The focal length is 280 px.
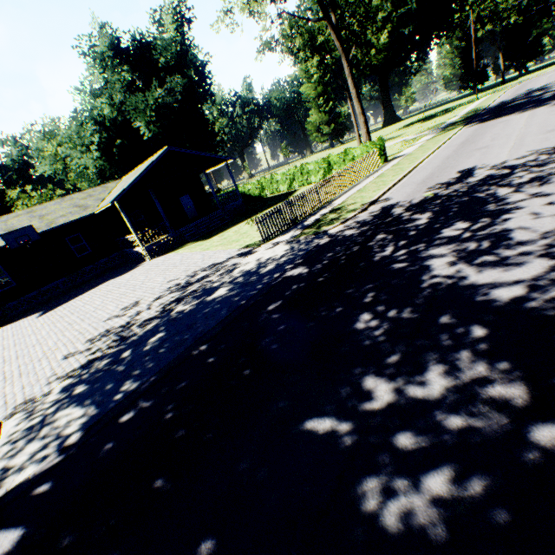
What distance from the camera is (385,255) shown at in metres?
7.55

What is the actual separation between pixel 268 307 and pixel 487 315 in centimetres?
460

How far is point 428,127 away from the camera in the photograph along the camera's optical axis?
114 ft

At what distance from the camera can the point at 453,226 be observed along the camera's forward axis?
301 inches

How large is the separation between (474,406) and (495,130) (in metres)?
21.3

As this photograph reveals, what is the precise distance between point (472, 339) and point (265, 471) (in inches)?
136

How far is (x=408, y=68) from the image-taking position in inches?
2773

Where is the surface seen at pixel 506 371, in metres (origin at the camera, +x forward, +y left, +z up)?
(3.51, -2.90, -1.19)

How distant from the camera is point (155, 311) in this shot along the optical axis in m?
10.1

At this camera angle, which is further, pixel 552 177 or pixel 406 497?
pixel 552 177

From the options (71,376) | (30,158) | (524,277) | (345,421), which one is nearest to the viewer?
(345,421)

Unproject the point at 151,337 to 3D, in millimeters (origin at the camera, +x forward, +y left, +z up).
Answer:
(8125, 3694, -1765)

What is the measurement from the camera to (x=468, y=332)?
4266 mm

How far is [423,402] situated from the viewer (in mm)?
3537

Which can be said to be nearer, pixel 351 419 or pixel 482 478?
pixel 482 478

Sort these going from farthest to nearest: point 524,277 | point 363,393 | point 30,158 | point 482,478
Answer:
point 30,158
point 524,277
point 363,393
point 482,478

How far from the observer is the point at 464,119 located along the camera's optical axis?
27.8 metres

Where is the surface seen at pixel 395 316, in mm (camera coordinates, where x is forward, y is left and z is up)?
(5188, -2197, -738)

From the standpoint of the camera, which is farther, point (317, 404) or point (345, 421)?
point (317, 404)

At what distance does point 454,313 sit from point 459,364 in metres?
1.18

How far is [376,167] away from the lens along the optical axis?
67.1 feet

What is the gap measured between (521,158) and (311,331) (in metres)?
11.7

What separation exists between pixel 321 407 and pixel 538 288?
4067mm
